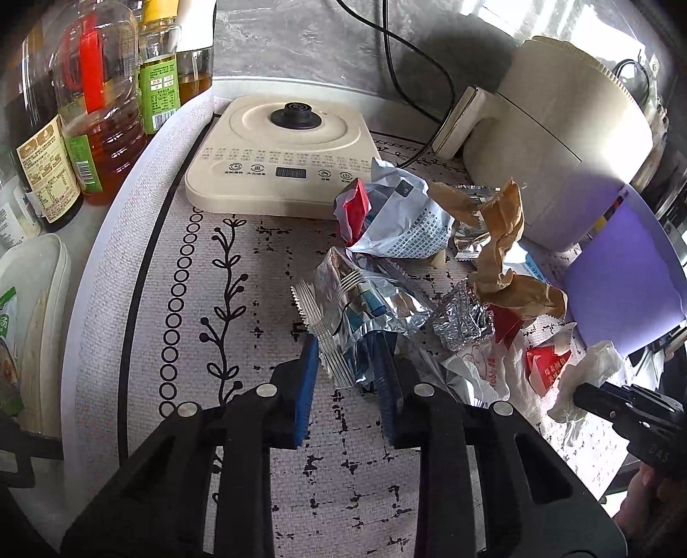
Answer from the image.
Query: Distance from camera to the printed leaflet at pixel [411, 227]: does it exceed 20cm? Yes or no?
Result: No
Query: Distance from camera to the silver foil wrapper at pixel [365, 300]: does it exceed 6cm? Yes or no?
Result: Yes
Query: Distance from camera to the patterned mat at pixel [352, 472]: does it exceed 20cm? Yes or no?
Result: No
